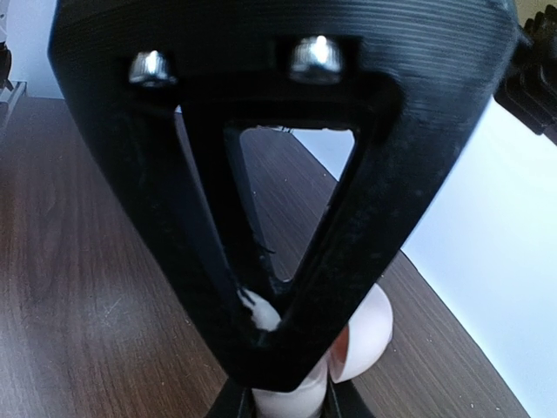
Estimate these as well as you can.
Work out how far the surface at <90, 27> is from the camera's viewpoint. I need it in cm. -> 2.9
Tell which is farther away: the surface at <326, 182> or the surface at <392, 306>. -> surface at <326, 182>
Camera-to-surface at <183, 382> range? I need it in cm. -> 21.1
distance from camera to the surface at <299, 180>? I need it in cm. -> 62.2
